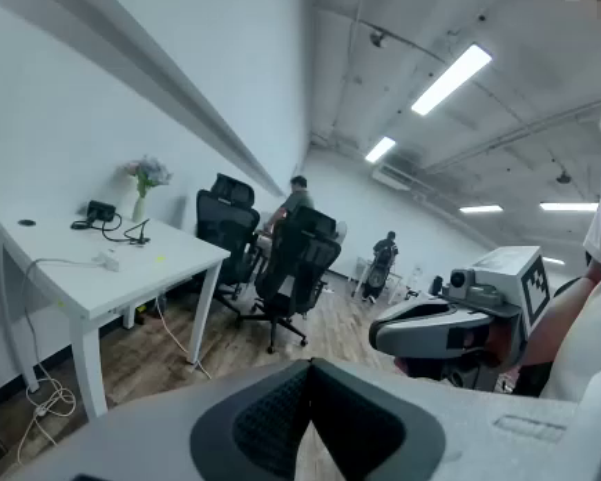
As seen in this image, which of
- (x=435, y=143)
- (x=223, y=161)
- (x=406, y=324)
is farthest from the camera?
(x=435, y=143)

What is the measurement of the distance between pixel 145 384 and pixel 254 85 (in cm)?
216.2

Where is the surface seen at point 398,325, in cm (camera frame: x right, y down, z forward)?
(7.8, 6.8, 14.9)

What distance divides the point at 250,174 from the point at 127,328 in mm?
2213

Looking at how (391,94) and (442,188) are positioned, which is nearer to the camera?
(391,94)

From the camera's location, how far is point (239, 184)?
57.47 inches

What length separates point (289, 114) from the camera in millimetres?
2661

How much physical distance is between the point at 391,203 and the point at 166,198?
523.9 centimetres

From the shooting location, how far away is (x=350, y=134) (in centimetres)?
459.8

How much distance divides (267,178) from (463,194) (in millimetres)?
5224

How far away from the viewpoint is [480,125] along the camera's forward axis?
243.5 cm

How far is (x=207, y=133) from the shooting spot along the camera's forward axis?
1.448 metres

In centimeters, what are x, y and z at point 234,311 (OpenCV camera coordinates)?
(-67.1, 71.0, 198.5)

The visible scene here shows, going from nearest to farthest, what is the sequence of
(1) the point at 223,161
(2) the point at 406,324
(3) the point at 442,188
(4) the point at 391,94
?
(2) the point at 406,324 < (1) the point at 223,161 < (4) the point at 391,94 < (3) the point at 442,188

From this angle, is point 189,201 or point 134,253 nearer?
point 134,253

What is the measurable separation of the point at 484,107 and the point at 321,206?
13.200ft

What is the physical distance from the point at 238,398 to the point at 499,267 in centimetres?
25.4

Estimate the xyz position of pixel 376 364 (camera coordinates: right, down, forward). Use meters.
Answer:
(0.787, 1.295, 1.891)

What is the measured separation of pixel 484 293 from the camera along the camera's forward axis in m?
0.158

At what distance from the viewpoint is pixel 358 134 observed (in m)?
4.483

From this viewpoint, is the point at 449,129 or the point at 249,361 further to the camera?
the point at 449,129

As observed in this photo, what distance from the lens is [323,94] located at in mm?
3373

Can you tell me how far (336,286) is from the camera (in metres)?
4.427
